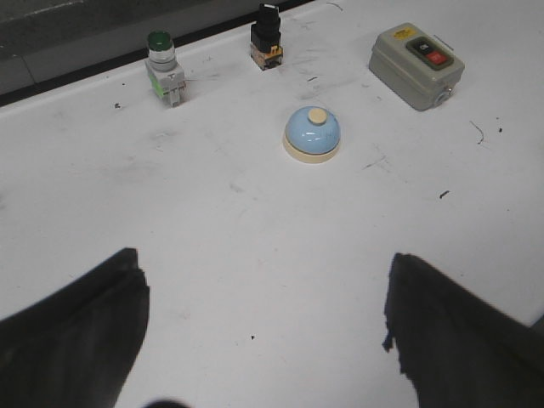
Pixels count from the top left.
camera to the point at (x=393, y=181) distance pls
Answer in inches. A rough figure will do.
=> 17
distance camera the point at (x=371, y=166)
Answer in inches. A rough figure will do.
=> 18
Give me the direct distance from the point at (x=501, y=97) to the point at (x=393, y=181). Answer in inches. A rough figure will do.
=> 8
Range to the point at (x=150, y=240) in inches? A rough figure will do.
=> 15
